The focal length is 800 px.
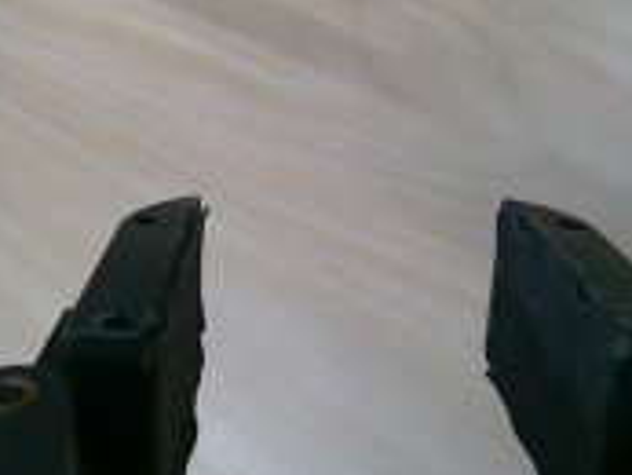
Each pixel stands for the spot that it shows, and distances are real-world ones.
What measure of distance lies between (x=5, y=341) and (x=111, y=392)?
0.586ft

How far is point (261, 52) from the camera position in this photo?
0.209 m

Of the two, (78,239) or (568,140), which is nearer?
(568,140)

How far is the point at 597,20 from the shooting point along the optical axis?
175mm

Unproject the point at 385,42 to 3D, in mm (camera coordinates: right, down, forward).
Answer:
(17, -48, 195)

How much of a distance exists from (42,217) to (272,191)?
0.077 metres

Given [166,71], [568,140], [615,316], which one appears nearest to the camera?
[615,316]

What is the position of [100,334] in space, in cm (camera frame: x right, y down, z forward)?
(-1.9, 0.9, 7.0)

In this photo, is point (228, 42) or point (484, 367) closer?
point (484, 367)

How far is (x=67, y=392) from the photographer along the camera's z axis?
68mm

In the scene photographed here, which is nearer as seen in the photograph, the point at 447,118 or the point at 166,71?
the point at 447,118

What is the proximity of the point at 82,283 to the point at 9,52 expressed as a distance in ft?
0.277

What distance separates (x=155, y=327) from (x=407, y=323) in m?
0.117

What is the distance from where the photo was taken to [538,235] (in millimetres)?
90

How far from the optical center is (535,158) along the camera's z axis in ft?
0.579

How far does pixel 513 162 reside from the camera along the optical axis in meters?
0.178

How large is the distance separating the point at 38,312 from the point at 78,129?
0.055m

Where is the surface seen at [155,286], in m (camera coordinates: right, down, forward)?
(-0.016, 0.005, 0.079)

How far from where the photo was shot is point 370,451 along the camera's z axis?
0.595 feet

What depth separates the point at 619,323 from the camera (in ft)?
0.236

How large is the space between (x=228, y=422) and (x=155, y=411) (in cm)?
12.9

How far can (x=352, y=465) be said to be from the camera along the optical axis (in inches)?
7.18

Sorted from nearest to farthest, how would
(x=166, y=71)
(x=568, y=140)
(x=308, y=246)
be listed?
(x=568, y=140) → (x=308, y=246) → (x=166, y=71)
